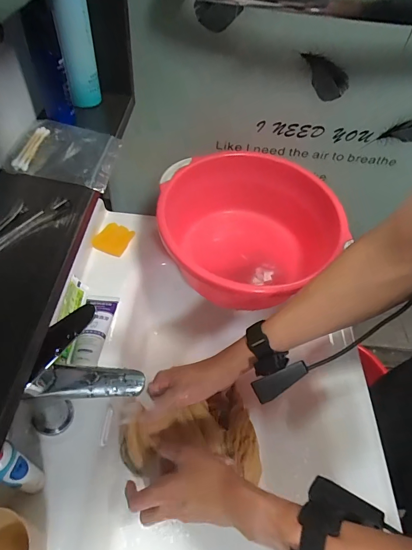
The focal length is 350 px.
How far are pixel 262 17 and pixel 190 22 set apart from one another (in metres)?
0.119

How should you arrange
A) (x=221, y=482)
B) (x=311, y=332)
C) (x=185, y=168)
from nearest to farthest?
(x=221, y=482) → (x=311, y=332) → (x=185, y=168)

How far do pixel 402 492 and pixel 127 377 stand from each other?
35.3 cm

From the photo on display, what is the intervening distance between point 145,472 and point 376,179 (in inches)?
25.62

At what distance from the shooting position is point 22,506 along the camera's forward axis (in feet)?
1.306

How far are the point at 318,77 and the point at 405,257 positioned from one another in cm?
36.1

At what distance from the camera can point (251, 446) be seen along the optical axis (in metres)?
0.534

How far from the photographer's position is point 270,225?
0.726 m

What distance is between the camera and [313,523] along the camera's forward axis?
0.310m

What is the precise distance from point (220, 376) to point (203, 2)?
1.660 feet

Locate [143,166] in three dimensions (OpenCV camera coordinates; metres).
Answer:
(-0.153, -0.266, 0.854)

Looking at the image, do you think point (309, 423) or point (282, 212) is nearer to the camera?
point (309, 423)

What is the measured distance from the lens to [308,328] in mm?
415

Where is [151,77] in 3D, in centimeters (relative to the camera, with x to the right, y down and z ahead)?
(-11.2, -40.7, 71.9)

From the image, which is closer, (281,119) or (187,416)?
(187,416)

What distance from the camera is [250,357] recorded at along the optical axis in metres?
0.450

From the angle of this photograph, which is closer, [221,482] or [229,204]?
[221,482]

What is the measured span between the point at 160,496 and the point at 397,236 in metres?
0.382

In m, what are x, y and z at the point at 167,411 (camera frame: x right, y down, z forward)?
(-0.051, 0.177, 0.457)

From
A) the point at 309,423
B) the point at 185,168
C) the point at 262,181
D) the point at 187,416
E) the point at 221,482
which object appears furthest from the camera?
the point at 262,181

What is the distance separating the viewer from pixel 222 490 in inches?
14.33

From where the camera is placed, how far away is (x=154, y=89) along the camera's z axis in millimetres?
763

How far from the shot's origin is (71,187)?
358 mm
